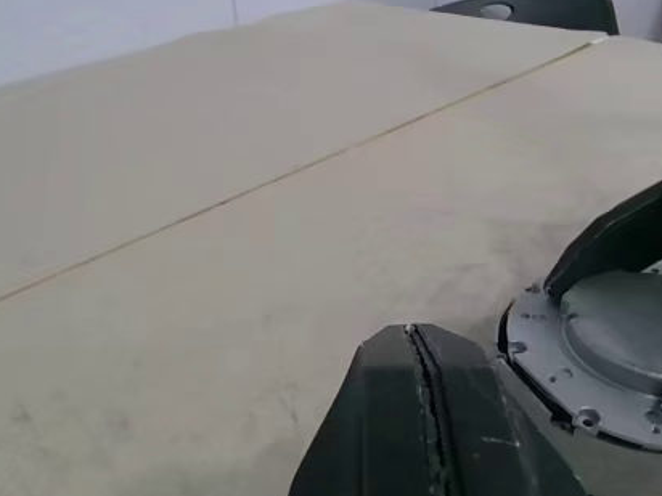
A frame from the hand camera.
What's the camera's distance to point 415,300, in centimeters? 27.9 centimeters
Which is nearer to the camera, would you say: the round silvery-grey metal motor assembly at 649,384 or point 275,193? the round silvery-grey metal motor assembly at 649,384
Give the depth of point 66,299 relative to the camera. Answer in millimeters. 302 millimeters
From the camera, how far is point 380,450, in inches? 2.5 inches
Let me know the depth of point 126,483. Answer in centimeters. 20.7 centimeters
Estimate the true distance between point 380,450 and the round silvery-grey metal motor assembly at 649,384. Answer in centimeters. 14.2 centimeters
